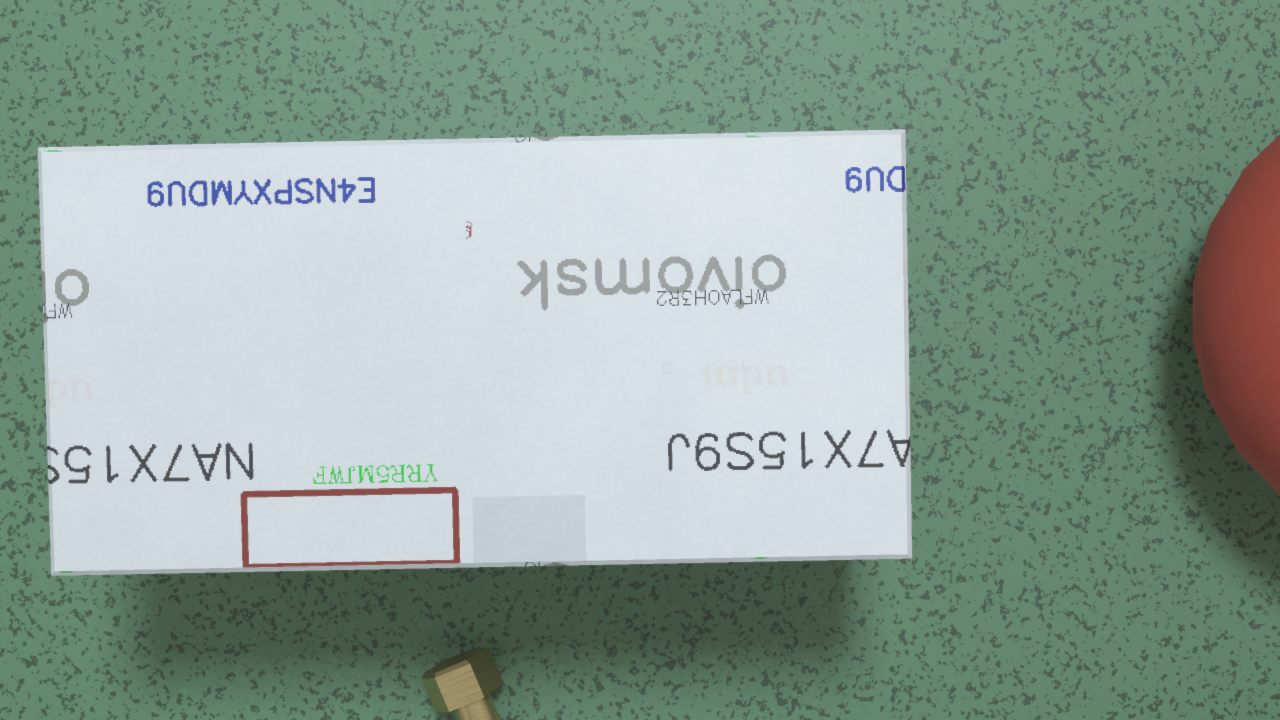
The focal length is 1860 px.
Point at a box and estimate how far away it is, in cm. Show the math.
Location: (476, 352)
Edges: (45, 361), (908, 343)
Span in pixels = √((908 − 45)² + (361 − 343)²) = 863 px
Physical span ≈ 13.2 cm
Depth = focal length × physical span ÷ span in pixels = 1860 × 13.2 ÷ 863 = 28.4 cm
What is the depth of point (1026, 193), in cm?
36.3
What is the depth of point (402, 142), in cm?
28.5
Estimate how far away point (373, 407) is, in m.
0.286
